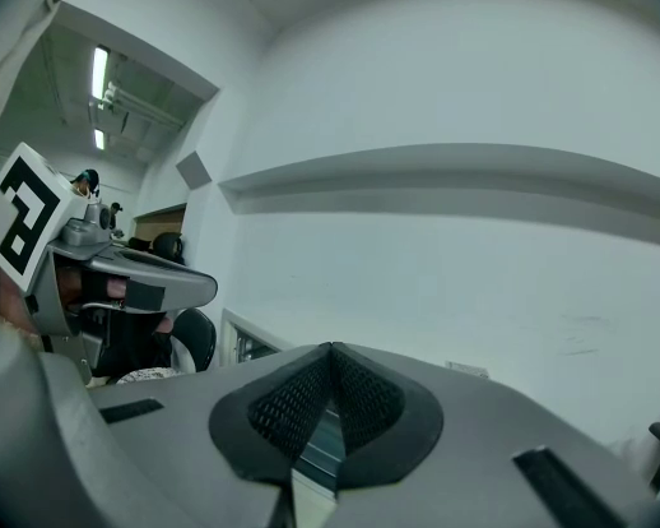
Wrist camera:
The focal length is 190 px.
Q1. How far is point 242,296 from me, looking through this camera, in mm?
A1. Point 242,296 is at a depth of 971 millimetres.

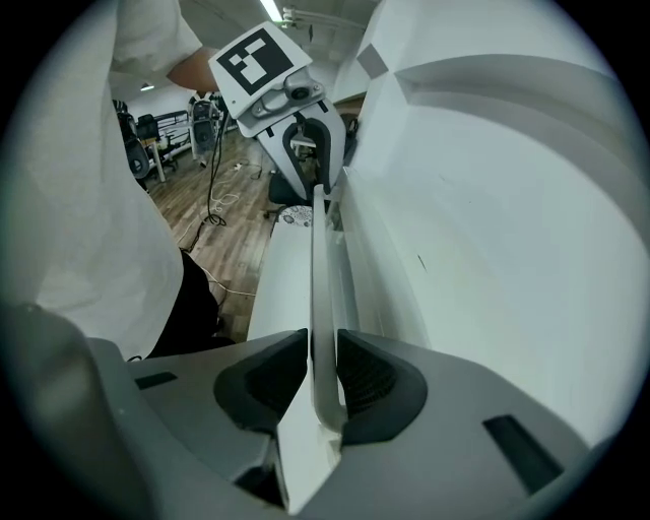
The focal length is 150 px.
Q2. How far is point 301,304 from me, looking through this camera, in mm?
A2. Point 301,304 is at a depth of 353 millimetres.

